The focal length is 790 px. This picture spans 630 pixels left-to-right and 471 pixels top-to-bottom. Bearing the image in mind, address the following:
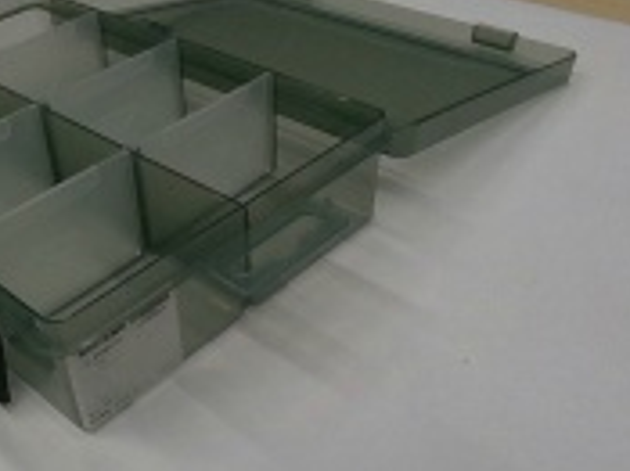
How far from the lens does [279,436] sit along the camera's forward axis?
0.201 meters

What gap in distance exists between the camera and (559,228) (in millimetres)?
274

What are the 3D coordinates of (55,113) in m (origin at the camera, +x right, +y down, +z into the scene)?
(-0.087, -0.041, 0.255)

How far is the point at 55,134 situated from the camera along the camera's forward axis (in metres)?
0.259

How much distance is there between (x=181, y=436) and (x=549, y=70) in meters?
0.225

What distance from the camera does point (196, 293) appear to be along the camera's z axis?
206 millimetres

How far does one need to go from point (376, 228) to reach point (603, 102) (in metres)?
0.129

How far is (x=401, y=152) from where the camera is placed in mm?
271

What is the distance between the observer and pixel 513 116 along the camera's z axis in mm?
335

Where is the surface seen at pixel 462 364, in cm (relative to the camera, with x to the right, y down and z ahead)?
(4.0, 3.6, 22.3)

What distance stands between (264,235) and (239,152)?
6.1cm

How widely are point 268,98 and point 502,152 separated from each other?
0.095 m

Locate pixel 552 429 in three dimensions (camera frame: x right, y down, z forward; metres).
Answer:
(0.059, 0.050, 0.205)

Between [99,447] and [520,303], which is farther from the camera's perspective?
[520,303]

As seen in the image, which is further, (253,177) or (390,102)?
(390,102)

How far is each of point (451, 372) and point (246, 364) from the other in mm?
57

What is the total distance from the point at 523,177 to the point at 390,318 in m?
0.091

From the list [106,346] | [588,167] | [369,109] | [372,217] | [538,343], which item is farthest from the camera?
[588,167]

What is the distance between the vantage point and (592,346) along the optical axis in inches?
9.02

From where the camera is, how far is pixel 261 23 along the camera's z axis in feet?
1.342

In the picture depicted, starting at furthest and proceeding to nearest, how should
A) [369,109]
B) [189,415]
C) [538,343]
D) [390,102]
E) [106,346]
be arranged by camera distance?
[390,102]
[369,109]
[538,343]
[189,415]
[106,346]

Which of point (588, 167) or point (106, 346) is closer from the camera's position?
point (106, 346)

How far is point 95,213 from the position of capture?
9.03 inches
